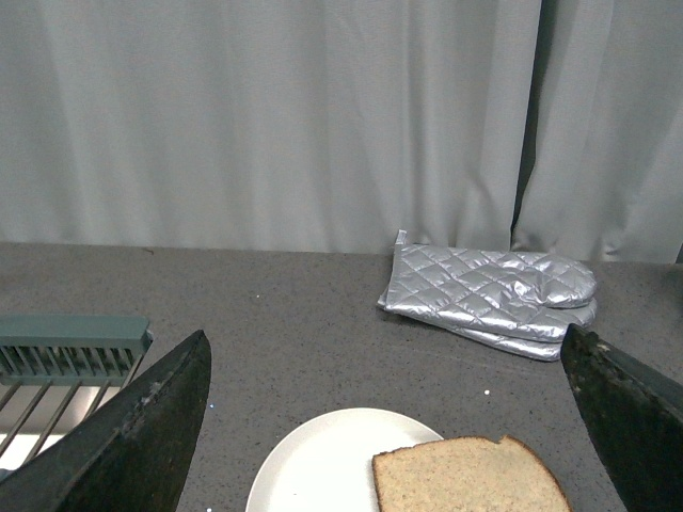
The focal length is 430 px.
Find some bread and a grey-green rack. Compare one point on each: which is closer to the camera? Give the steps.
Bread: at (471, 475), depth ≈ 32.7 cm
Grey-green rack: at (64, 351), depth ≈ 46.1 cm
Compare the depths: 32.7 < 46.1
Closer to the camera: bread
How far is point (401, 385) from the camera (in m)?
0.439
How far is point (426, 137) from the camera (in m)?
0.550
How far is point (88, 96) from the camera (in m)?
0.533
